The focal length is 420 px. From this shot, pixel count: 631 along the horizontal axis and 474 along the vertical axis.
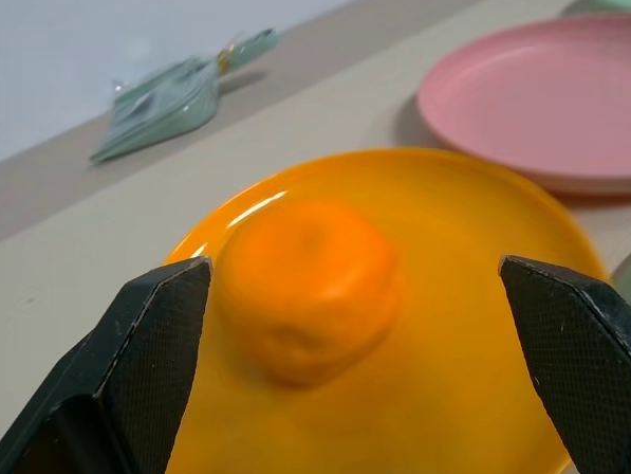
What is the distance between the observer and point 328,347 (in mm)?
148

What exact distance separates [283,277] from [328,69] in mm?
325

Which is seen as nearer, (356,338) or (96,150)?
(356,338)

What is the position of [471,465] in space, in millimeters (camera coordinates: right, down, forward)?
(49, 71, 128)

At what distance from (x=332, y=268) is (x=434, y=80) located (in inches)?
8.51

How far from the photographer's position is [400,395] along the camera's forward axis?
0.152 metres

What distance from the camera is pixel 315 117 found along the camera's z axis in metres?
0.345

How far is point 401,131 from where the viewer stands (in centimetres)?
29.4

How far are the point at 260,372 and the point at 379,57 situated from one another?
33.6cm

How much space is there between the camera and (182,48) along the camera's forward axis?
0.502 meters

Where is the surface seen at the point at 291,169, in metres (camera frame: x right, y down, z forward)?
(-0.015, -0.041, 0.256)

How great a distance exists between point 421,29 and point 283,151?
0.754ft

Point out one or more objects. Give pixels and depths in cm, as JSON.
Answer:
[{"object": "fruit", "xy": [309, 287], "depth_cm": 14.4}]

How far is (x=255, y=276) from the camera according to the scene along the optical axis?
0.152 metres

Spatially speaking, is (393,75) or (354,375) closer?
(354,375)

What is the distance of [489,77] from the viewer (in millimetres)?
306

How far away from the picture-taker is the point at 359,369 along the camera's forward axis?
0.163 m

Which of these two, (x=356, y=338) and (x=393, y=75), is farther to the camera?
(x=393, y=75)
